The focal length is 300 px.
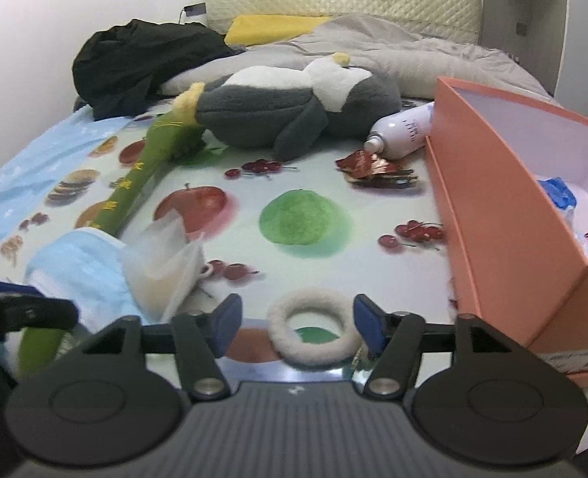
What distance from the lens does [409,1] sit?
1303 millimetres

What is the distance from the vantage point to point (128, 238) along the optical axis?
0.916ft

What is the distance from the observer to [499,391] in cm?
4.6

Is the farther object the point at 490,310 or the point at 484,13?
the point at 484,13

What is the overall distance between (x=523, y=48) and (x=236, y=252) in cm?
237.0

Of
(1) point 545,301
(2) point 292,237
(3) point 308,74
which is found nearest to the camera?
(1) point 545,301

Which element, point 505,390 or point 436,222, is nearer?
point 505,390

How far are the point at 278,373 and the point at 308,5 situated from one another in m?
2.01

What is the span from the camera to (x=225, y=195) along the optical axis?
12.98 inches

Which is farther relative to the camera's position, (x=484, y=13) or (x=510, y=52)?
(x=510, y=52)

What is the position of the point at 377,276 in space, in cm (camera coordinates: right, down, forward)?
(6.6, 3.0, 23.1)

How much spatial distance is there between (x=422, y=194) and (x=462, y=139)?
102 millimetres

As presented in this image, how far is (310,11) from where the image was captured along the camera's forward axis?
1474 millimetres

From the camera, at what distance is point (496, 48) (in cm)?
136.7

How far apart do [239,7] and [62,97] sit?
1.24 metres

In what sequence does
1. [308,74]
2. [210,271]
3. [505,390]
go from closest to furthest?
[505,390]
[210,271]
[308,74]

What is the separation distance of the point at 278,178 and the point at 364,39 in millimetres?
879

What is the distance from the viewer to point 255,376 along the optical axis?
0.572 feet

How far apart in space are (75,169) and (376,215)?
0.50 meters

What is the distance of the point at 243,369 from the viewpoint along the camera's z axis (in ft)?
0.58

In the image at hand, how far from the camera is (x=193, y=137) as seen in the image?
40.6 centimetres

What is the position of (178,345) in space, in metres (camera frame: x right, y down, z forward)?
(-0.032, 0.029, 0.074)

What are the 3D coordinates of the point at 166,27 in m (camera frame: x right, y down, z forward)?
(-0.381, -0.620, 0.660)
